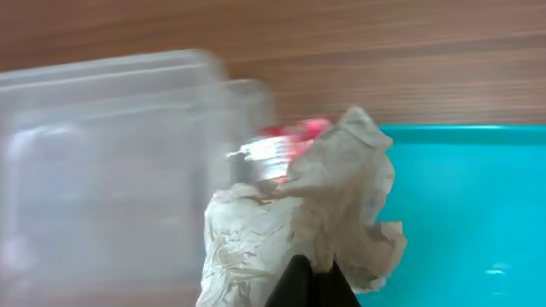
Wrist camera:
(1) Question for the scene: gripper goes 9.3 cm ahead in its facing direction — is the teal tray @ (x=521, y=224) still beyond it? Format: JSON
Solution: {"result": true}
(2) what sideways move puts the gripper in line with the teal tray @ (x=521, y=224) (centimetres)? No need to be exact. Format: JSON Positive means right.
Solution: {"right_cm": 16}
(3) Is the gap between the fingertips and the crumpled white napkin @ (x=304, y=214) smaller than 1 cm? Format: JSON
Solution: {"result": false}
